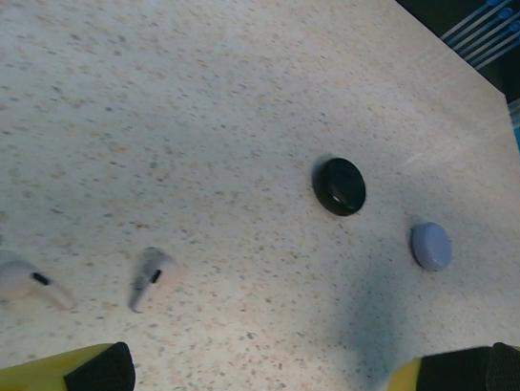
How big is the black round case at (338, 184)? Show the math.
True span ≈ 4.7 cm
Edges: (326, 160), (352, 213)
Span in the image = √((352 - 326)² + (213 - 160)²) = 59 px
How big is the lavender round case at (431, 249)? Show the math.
True span ≈ 4.7 cm
Edges: (431, 222), (431, 270)
Span in the image = 270 - 222 = 48 px
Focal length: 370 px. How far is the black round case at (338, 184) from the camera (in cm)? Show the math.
Distance = focal length × true span / span in the image = 370 × 4.7 / 59 = 29.5 cm
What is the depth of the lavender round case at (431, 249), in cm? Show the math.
Distance = focal length × true span / span in the image = 370 × 4.7 / 48 = 36.2 cm
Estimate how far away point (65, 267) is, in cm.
17.7
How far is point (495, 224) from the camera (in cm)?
51.8
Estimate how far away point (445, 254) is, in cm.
36.7
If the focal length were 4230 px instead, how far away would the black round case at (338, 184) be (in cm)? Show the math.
Distance = focal length × true span / span in the image = 4230 × 4.7 / 59 = 337.0 cm
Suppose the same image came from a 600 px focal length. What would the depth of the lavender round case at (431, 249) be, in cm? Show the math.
Distance = focal length × true span / span in the image = 600 × 4.7 / 48 = 58.8 cm
